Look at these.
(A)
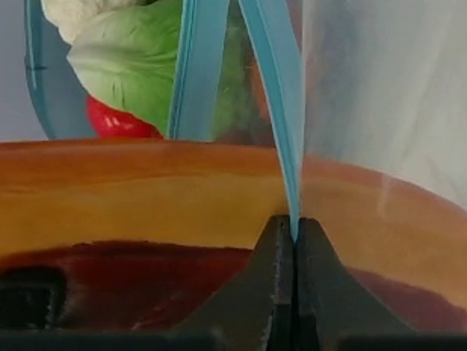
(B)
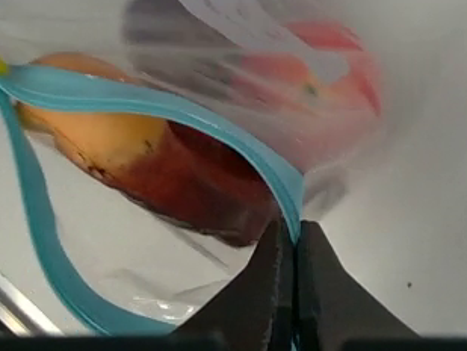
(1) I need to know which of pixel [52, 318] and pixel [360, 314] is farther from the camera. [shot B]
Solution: Pixel [52, 318].
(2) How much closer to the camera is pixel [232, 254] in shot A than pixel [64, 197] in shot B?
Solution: 30.8 centimetres.
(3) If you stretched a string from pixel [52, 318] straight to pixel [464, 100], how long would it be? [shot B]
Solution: 33.2 centimetres.
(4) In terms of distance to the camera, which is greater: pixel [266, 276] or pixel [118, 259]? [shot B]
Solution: Pixel [118, 259].
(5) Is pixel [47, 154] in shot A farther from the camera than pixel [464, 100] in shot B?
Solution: No.
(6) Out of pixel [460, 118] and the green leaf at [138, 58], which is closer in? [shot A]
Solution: Pixel [460, 118].
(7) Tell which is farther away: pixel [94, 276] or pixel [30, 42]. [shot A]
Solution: Pixel [30, 42].
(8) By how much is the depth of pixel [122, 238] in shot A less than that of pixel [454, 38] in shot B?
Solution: 25.7 centimetres.
